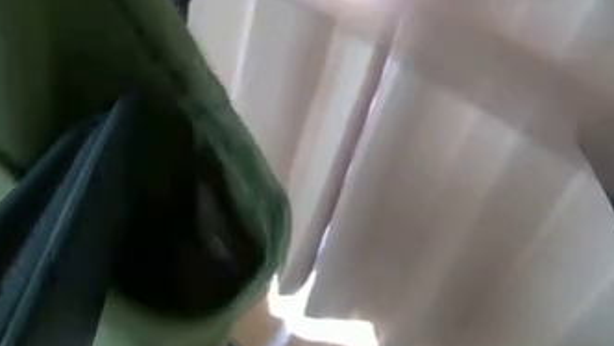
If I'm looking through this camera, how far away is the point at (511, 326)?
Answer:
93.6 cm.
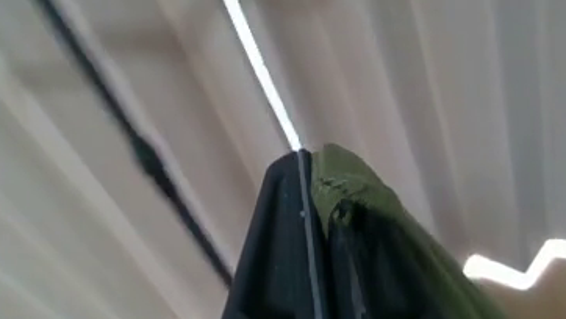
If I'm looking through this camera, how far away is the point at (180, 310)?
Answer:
132.7 cm.
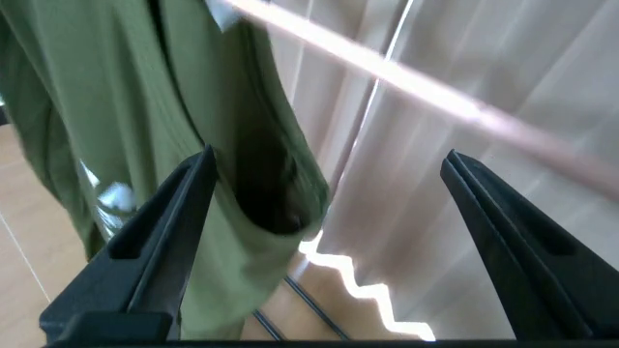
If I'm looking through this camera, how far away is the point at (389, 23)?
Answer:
59.9 cm.
